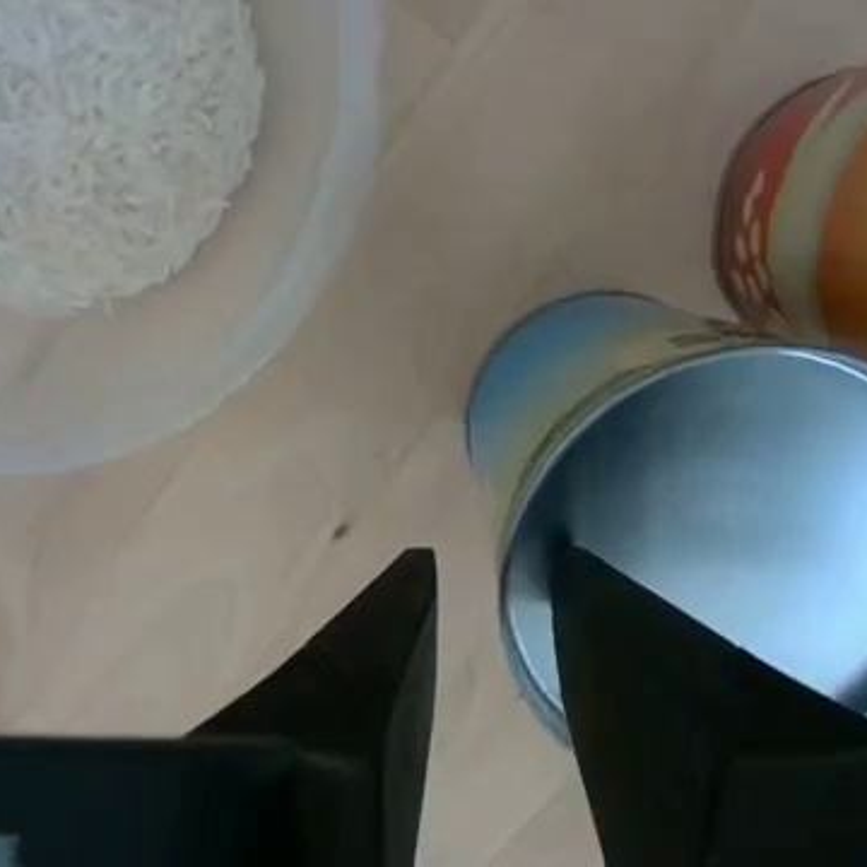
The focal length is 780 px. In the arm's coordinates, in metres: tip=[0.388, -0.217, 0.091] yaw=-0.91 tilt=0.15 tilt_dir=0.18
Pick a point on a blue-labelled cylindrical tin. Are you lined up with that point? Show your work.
Blue-labelled cylindrical tin: at (738, 543)
Spot straight below the gripper: (432, 434)
Error right in the image ~ 0.036 m
Error up in the image ~ 0.004 m
Image right, in the arm's axes = (cos(yaw), sin(yaw)) = (cos(-0.91), sin(-0.91)) = (0.614, -0.790)
Image up, in the arm's axes = (-sin(yaw), cos(yaw)) = (0.790, 0.614)
Move = error right * image right + error up * image up = 0.036 * (0.614, -0.790) + 0.004 * (0.790, 0.614) = (0.025, -0.026) m
Goal = tip + move = (0.388, -0.217) + (0.025, -0.026) = (0.413, -0.243) m
Length of the move = sqrt(0.025**2 + (-0.026)**2) = 0.036 m
Lined up (within 0.02 m)? 0.036 >= 0.02, so no
